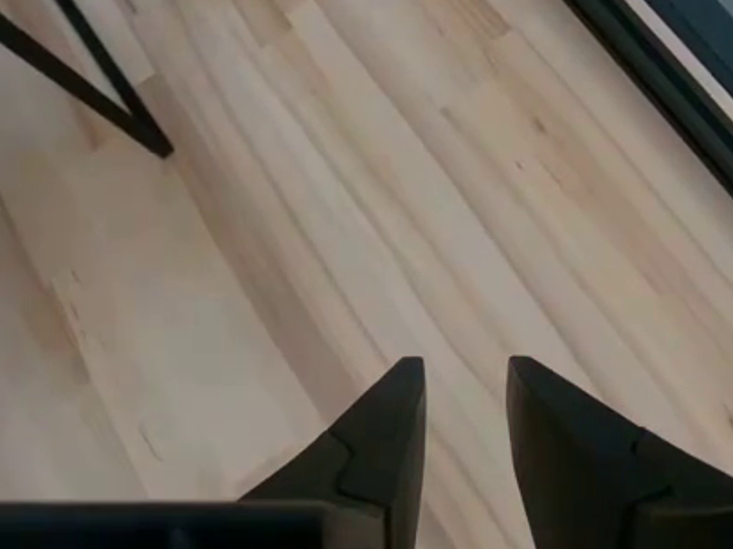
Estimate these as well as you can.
The surface at (x=370, y=2) lies at roughly 402 millimetres from the camera.
The scene depth at the surface at (x=555, y=308) is 337 millimetres.
The z-distance from the camera to the surface at (x=69, y=240) is 404 millimetres.
